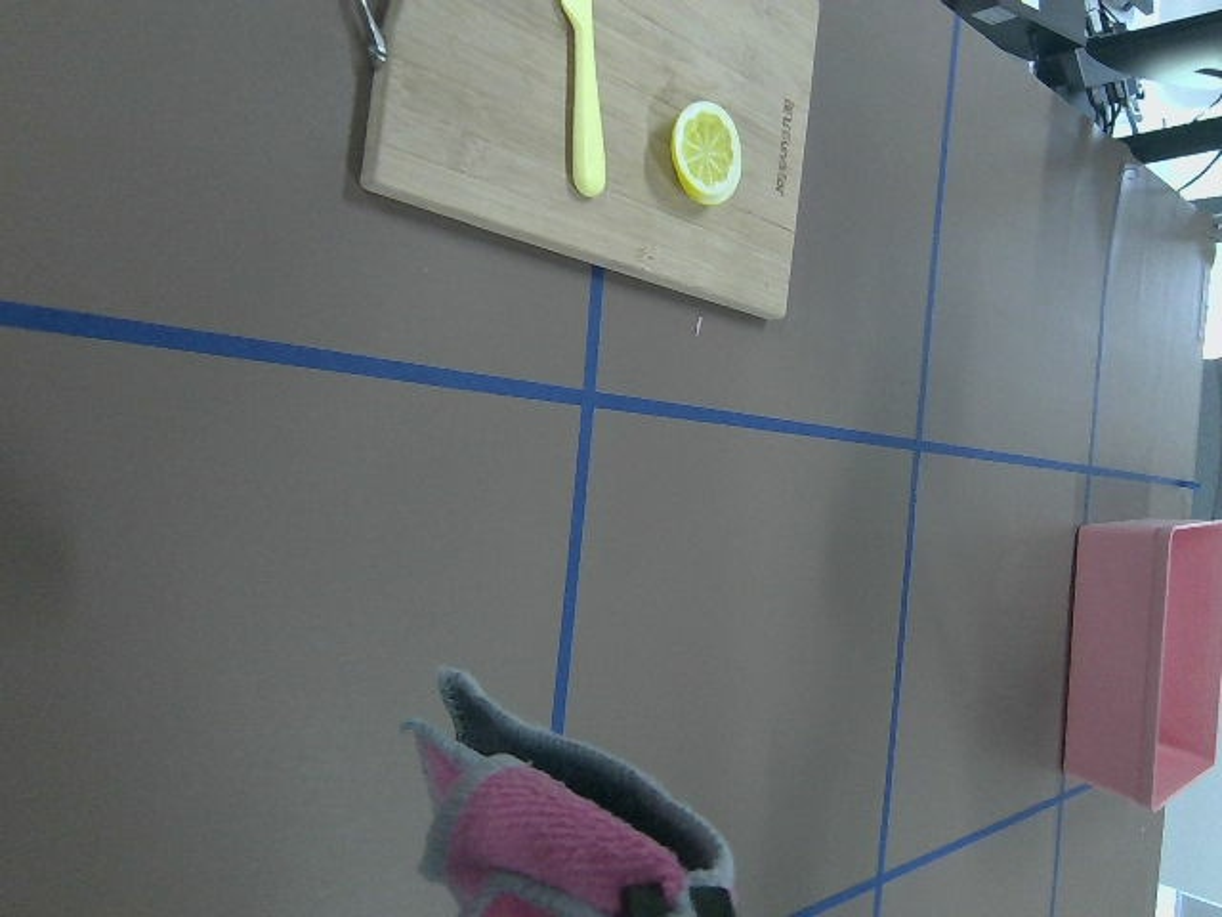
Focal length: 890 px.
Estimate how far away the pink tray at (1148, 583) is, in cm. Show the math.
Real size ~ 31.4 cm
Edges: (1138, 800), (1154, 520)
Size in pixels = sqrt((1154 - 1138)**2 + (800 - 520)**2) = 280 px
Depth = focal length * real size / size in pixels = 890 * 31.4 / 280 = 99.8 cm
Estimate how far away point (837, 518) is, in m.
0.730
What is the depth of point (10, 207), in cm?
35.0
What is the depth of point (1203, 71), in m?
1.019
